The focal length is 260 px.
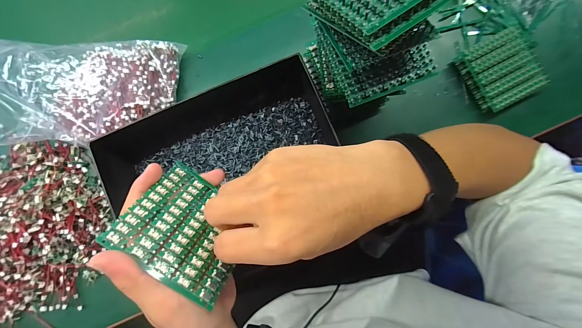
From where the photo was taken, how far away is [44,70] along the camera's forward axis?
28.0cm

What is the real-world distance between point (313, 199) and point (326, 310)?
375 millimetres

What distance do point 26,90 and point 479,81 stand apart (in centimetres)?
53.5

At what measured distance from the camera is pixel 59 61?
11.28 inches

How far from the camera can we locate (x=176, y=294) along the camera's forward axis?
172mm

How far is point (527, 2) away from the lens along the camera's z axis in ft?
1.14

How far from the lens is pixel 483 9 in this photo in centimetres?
35.6

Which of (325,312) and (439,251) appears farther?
(439,251)

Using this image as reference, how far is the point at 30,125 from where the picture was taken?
0.30m

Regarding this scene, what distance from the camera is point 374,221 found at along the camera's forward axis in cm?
16.1

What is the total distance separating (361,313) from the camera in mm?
421

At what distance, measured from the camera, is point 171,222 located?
191mm

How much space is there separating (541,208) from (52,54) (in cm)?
51.0

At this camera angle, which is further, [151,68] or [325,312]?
[325,312]

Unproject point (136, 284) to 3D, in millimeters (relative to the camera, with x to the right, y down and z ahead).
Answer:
(-97, 75, 160)

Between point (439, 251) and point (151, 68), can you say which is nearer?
point (151, 68)

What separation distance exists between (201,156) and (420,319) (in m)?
0.34

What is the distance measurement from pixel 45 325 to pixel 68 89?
30.0cm

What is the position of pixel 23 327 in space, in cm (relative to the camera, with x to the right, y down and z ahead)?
(-34.7, 21.1, 33.1)

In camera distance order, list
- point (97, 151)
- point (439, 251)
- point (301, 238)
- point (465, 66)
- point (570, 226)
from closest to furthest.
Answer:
point (301, 238) → point (570, 226) → point (97, 151) → point (465, 66) → point (439, 251)

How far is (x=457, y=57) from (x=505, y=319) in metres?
0.30

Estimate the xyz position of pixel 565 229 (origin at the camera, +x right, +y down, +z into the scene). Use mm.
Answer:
(214, 51, 200)

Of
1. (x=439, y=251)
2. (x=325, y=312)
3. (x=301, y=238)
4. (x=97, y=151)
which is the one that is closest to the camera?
(x=301, y=238)
